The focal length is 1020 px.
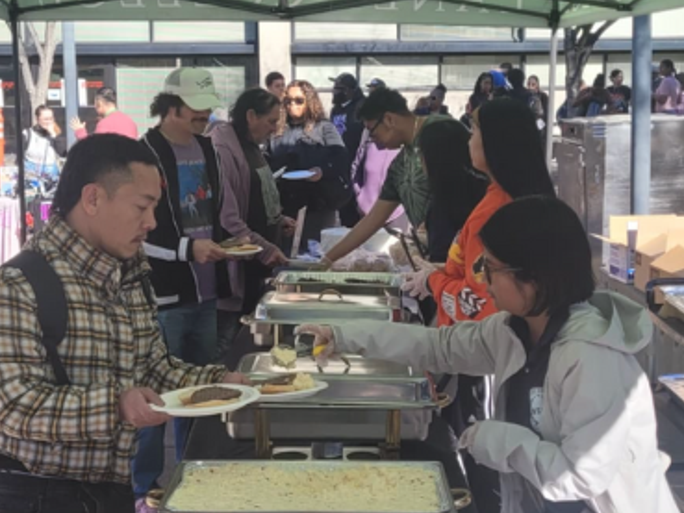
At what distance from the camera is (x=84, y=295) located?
2.15 metres

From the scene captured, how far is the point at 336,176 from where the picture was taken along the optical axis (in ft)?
22.2

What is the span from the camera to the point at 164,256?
396cm

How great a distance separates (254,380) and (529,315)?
0.74 metres

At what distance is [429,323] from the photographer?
4670 millimetres

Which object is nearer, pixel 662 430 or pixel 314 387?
pixel 314 387

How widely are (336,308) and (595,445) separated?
1.46 metres

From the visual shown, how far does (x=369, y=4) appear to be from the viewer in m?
6.15

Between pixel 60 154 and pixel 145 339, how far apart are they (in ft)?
35.8

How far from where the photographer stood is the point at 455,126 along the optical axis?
393 centimetres

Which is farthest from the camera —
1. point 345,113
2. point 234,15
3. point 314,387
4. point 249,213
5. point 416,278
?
point 345,113

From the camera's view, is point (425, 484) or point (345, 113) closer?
point (425, 484)

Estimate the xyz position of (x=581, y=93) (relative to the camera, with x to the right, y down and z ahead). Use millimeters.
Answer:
(3569, -2434, 15113)

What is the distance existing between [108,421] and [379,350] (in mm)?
916

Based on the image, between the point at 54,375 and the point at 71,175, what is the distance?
42 cm

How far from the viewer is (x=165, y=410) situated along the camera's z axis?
2046 mm

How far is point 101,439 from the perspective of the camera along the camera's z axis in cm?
213

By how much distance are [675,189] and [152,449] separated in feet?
20.6

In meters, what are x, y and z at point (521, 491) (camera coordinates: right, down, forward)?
(0.43, 0.56, 2.46)

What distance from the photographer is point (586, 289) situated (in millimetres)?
2231

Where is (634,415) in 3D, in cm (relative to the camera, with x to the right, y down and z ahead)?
(61, 33, 212)

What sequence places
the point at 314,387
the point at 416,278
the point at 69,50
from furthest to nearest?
1. the point at 69,50
2. the point at 416,278
3. the point at 314,387
